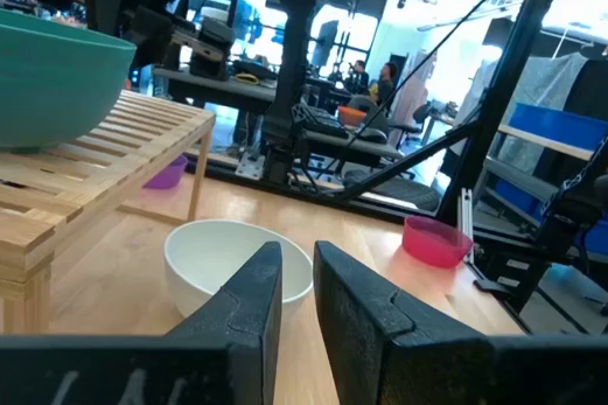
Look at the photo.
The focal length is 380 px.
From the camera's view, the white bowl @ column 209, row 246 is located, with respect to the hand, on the left.
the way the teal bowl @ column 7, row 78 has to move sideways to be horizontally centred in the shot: right.
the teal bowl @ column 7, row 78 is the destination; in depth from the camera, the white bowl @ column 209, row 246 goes closer
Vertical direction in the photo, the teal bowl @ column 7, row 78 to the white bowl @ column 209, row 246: down.
